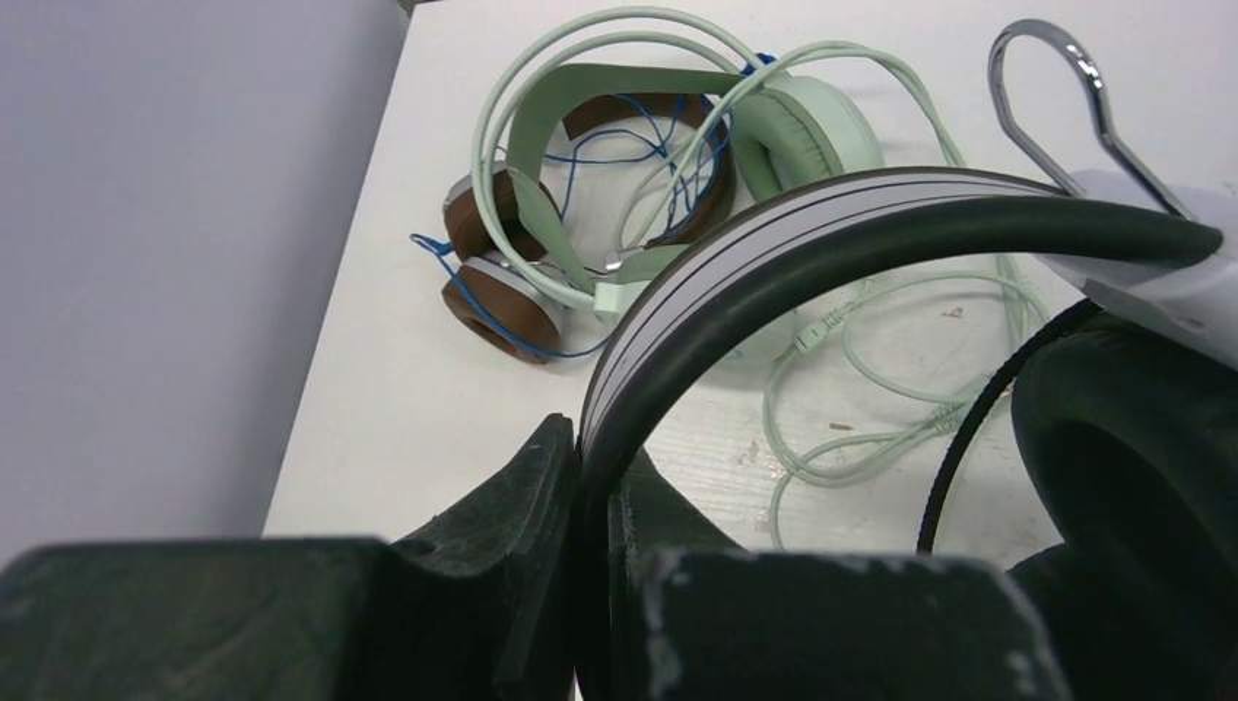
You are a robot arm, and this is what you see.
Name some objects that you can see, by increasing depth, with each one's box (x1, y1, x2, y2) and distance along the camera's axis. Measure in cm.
- light green headphones: [464, 7, 962, 320]; 31.6 cm
- brown headphones: [441, 93, 736, 364]; 37.4 cm

